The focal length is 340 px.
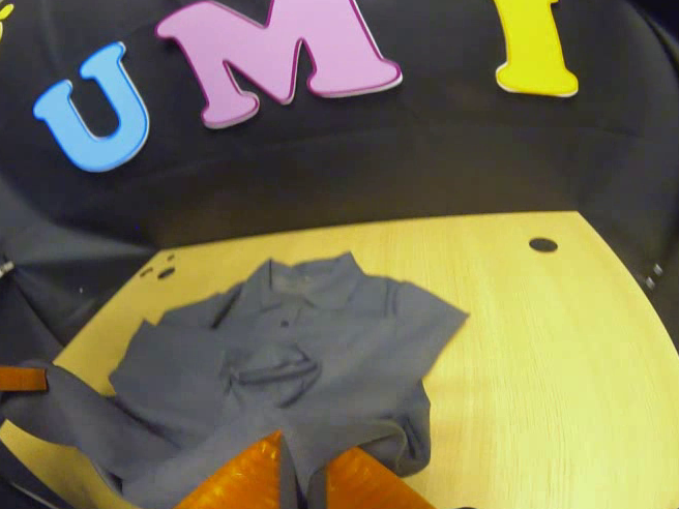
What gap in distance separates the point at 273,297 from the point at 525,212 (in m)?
0.562

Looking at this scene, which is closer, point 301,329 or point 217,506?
point 217,506

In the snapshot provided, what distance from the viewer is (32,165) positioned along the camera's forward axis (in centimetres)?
50.5

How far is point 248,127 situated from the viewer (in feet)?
1.816

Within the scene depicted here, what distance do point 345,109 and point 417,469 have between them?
579 millimetres

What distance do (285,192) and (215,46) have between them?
0.367 meters

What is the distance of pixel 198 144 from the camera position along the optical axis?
1.905ft

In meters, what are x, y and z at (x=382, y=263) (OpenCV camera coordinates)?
(0.078, 0.017, 0.596)

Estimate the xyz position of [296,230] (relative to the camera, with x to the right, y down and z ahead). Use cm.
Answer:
(-9.6, -6.4, 75.1)

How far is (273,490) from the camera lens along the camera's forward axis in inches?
3.19

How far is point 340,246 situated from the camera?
67.3 cm

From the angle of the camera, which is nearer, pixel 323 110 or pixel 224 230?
pixel 323 110

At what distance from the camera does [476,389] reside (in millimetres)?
316

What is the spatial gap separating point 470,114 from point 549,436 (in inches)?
21.29

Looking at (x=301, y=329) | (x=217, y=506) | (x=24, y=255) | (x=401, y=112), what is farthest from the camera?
(x=24, y=255)

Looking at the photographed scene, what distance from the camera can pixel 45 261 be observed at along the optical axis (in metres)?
0.627

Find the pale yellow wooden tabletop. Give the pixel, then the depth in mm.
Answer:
(566, 399), 268 mm

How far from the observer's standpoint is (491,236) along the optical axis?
0.598 meters
